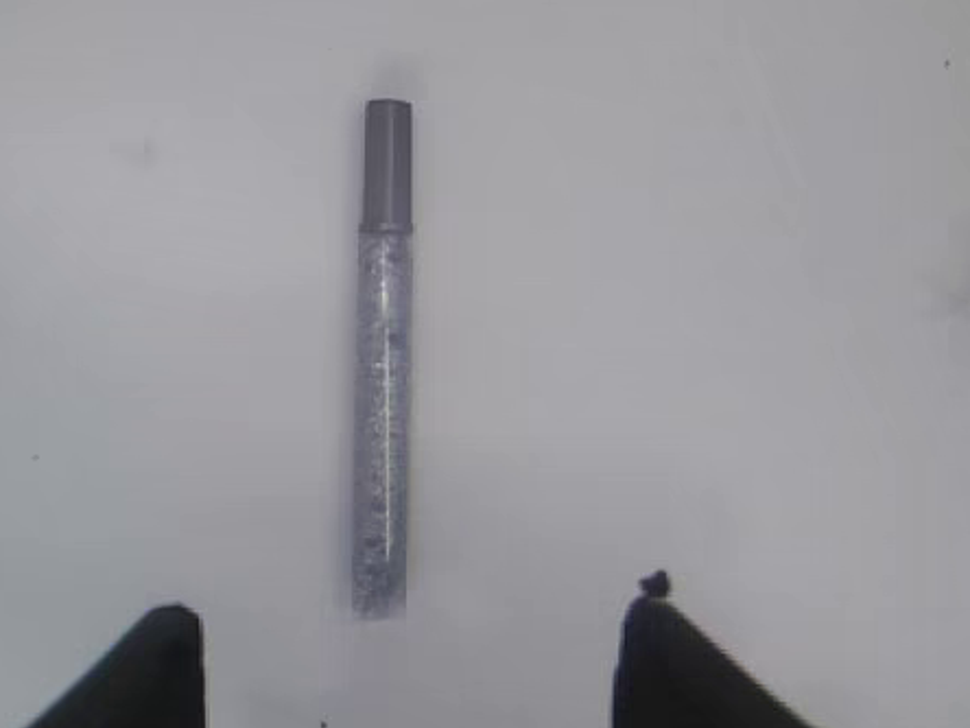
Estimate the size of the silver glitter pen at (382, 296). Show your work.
True size: about 12.8 cm
Edge pixels: (378, 617), (386, 101)
Size in the image = sqrt((386 - 378)^2 + (617 - 101)^2) = 516 px
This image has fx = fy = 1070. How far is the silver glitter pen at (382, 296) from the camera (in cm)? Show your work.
Distance = focal length * true size / size in the image = 1070 * 12.8 / 516 = 26.5 cm
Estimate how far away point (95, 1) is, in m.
0.26
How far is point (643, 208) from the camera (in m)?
0.28
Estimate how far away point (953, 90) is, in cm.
28.7
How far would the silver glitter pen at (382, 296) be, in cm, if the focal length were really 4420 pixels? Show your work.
Distance = focal length * true size / size in the image = 4420 * 12.8 / 516 = 109.6 cm
